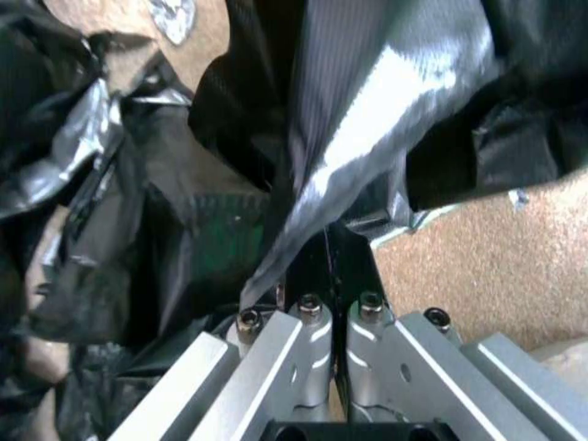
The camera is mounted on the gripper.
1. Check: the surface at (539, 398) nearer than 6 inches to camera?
yep
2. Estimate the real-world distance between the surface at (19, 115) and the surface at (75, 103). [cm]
5.2 centimeters
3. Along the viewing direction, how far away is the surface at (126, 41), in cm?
35.5 centimeters
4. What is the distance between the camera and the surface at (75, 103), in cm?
29.1 centimeters
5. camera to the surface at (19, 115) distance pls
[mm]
246 millimeters
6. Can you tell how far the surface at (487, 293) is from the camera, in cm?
33.4 centimeters
